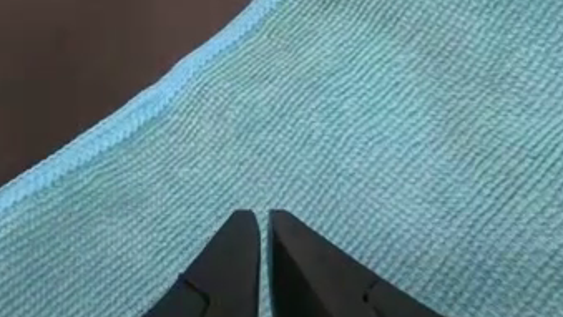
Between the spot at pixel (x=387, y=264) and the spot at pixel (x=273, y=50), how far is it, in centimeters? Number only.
6.3
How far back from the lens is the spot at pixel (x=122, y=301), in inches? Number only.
4.7
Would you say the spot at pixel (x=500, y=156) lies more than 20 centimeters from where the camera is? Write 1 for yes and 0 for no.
0
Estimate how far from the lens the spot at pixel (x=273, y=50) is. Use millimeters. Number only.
146
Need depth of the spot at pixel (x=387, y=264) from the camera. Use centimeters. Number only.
12.3
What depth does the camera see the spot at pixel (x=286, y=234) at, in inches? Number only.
3.7
